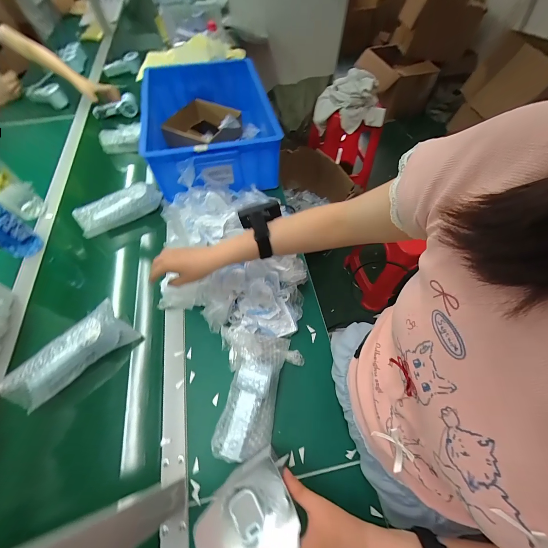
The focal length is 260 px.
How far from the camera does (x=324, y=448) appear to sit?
1.469ft

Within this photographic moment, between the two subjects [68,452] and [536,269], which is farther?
[68,452]

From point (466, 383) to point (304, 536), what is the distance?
0.226m

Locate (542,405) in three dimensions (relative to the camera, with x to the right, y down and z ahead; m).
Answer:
(0.152, 0.074, 0.147)

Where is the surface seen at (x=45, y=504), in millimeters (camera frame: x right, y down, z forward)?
(-515, 521, 585)

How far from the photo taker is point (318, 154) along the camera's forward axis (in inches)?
54.90

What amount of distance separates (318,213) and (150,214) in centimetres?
54.6

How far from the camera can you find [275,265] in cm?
56.3

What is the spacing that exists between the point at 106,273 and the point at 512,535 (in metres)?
1.233

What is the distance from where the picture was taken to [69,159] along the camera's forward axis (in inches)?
31.16

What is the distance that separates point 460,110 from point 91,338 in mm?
2150

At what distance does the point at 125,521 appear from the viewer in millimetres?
248

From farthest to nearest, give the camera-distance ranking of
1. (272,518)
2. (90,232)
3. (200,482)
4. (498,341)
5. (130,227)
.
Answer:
(130,227), (90,232), (200,482), (272,518), (498,341)

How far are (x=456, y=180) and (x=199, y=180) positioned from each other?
1.991 feet

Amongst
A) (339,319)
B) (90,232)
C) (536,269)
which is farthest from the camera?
(339,319)

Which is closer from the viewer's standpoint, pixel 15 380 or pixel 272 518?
pixel 272 518

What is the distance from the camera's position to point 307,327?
556 mm

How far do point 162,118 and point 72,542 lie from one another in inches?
43.22

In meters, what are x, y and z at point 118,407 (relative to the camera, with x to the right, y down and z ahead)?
(-0.459, 0.392, 0.764)

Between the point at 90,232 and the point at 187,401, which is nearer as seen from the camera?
the point at 187,401

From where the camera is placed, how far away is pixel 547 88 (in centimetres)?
142.5

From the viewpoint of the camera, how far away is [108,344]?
50.4 centimetres

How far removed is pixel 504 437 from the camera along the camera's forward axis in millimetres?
166
